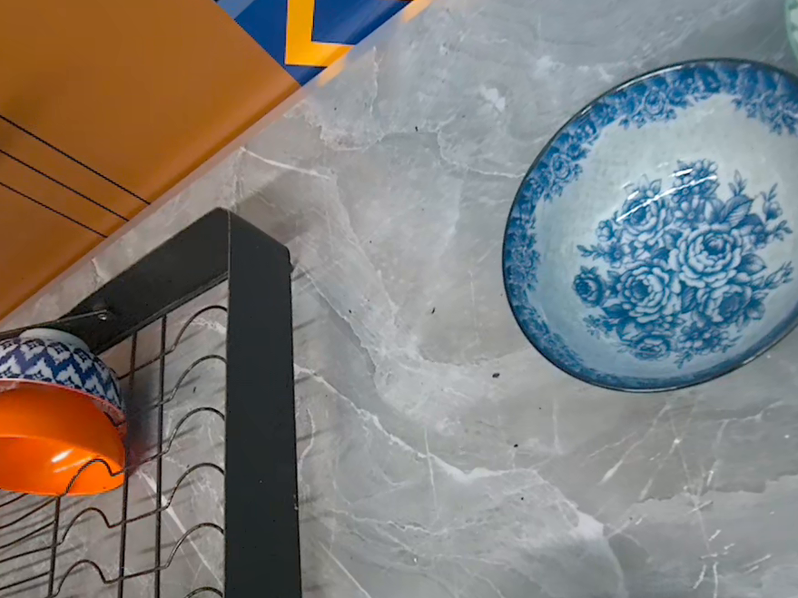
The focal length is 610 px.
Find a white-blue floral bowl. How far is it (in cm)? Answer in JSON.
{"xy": [684, 209], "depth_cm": 25.8}
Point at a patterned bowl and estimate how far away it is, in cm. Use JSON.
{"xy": [43, 356], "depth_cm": 40.8}
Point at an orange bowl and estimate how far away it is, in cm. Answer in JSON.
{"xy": [66, 432], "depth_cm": 40.3}
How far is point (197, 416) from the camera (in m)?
0.44
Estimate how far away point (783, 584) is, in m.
0.22
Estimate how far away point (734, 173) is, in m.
0.24
